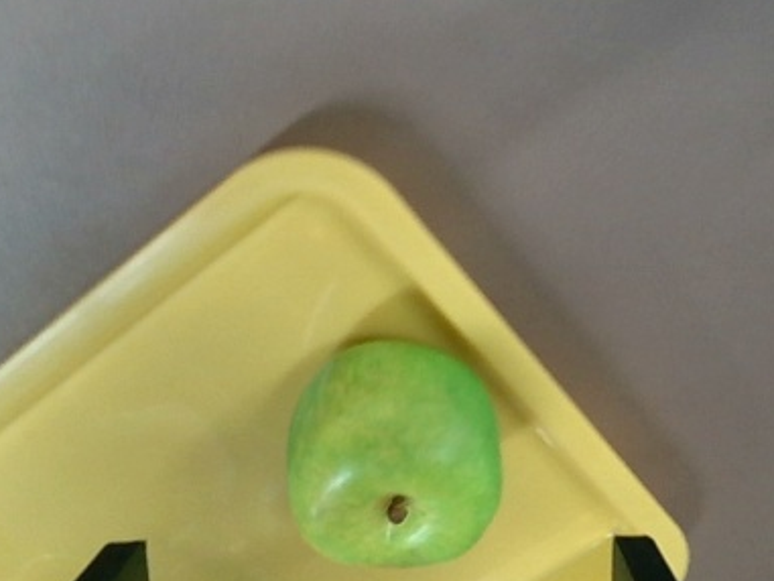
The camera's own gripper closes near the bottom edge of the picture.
Fingertips to the apple near 395,454, what's the distance? (Unit: inches)
4.1 in
Q: lateral offset of the tray near 165,407 from the end effector's fingertips. (Unit: inches)
3.8 in left
how far forward along the gripper's pointing direction is the tray near 165,407 relative to the finger tips
(Unit: inches)
6.1 in
